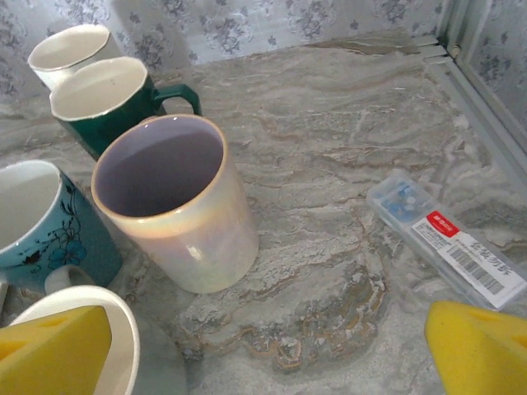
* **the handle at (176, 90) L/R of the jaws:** left
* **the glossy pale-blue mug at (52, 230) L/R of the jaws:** left
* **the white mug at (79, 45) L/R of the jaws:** left
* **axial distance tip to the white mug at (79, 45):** 31.0 cm
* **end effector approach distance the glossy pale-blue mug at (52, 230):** 10.7 cm
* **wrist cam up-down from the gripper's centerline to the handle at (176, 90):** up 3.9 cm
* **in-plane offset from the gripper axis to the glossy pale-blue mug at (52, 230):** left 13.6 cm, then down 3.4 cm
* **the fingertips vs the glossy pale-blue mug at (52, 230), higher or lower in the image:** lower
